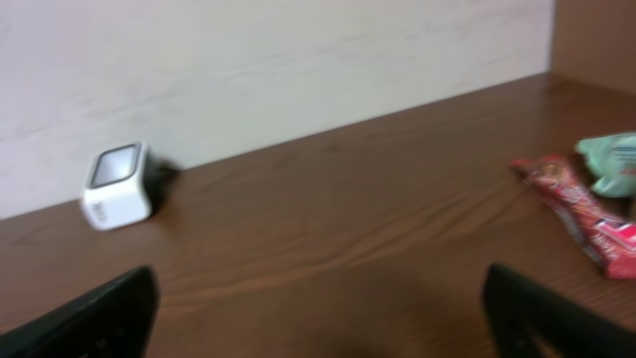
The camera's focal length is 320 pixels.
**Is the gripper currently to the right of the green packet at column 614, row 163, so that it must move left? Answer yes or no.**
No.

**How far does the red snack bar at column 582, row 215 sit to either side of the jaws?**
0.244 m right.

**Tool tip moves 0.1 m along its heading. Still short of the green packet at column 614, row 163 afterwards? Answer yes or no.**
Yes.

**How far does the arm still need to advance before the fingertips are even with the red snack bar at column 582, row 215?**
0.182 m.

